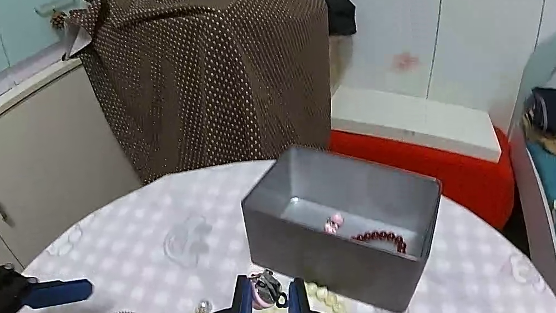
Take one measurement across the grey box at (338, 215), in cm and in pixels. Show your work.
Actual span ≈ 11.2 cm
Endpoints: (320, 284), (353, 159)
Apparent span = √((353 - 320)² + (284 - 159)²) = 129 px
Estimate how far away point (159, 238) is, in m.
0.335
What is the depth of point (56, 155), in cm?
76.7
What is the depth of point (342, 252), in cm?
23.7
